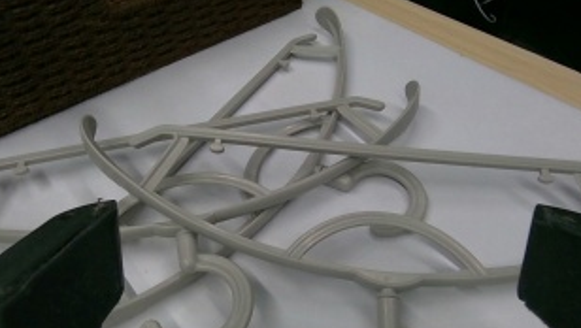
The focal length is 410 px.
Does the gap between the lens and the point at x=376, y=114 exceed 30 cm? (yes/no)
yes

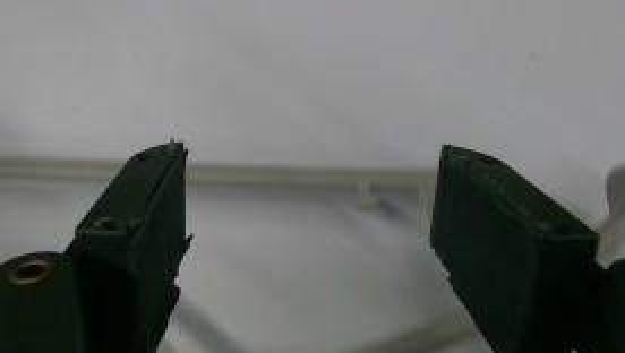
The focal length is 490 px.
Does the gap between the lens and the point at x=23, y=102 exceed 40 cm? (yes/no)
no

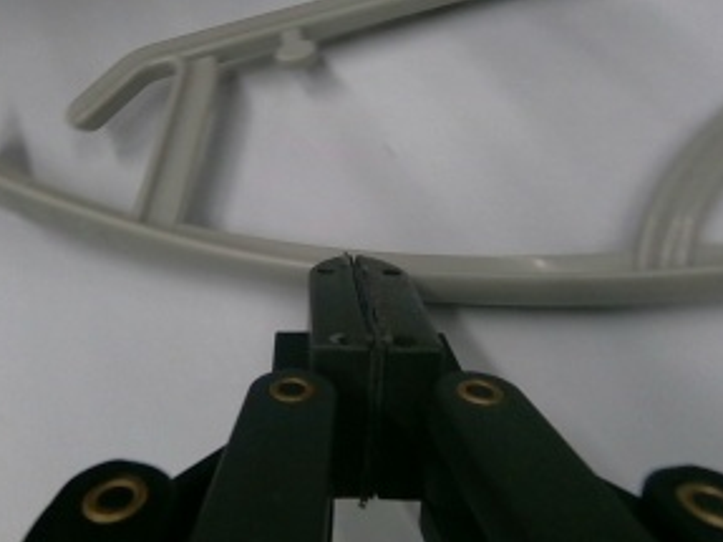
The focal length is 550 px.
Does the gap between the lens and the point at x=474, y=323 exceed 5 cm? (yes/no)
yes

